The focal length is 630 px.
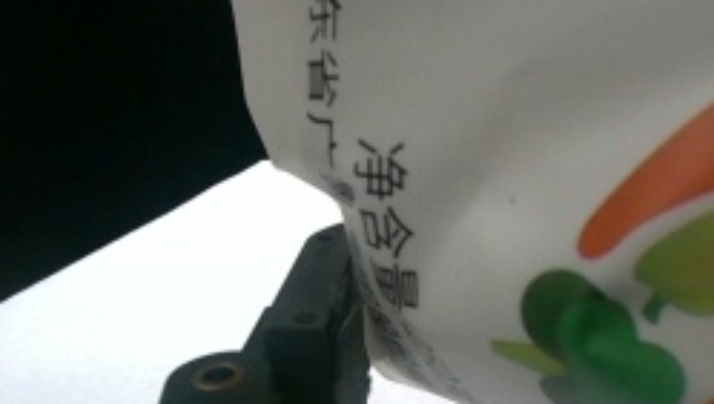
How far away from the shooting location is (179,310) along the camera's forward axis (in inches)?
14.41

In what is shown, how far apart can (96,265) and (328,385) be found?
40.5 cm

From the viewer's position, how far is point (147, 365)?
32.1 centimetres

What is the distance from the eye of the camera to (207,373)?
0.08 metres

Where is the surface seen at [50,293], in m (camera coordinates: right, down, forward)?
(-0.192, 0.059, 0.417)

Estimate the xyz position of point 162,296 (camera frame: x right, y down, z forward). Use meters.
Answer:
(-0.114, 0.057, 0.384)

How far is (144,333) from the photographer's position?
34.9 centimetres

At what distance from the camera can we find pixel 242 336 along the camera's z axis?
32.8cm

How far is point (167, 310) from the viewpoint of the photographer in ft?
1.21

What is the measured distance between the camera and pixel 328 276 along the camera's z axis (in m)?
0.09

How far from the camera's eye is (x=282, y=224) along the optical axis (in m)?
0.45
